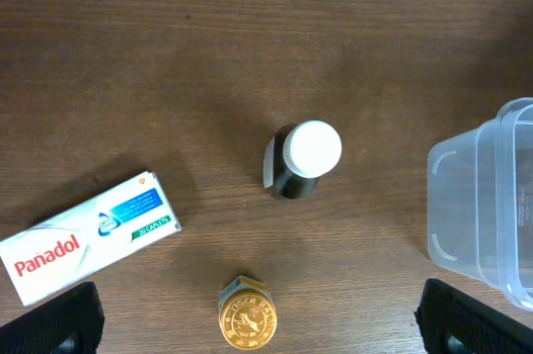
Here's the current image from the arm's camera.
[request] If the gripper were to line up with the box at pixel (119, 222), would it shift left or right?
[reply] Left.
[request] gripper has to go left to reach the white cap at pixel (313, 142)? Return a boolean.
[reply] False
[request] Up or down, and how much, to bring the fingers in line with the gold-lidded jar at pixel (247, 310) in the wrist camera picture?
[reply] Down: 10.5 cm.
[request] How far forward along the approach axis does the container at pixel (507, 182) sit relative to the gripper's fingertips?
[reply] 11.9 cm.
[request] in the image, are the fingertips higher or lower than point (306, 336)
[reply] Higher.
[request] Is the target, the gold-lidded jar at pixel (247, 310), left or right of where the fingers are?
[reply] Left.
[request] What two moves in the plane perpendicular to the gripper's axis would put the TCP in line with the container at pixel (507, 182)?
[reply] Right: 15.8 cm and down: 2.0 cm.
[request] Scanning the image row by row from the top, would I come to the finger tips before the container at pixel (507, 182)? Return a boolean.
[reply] False.
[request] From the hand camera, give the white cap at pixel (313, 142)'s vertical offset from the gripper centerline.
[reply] Up: 1.3 cm.
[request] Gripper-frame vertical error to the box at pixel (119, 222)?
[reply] Down: 6.0 cm.
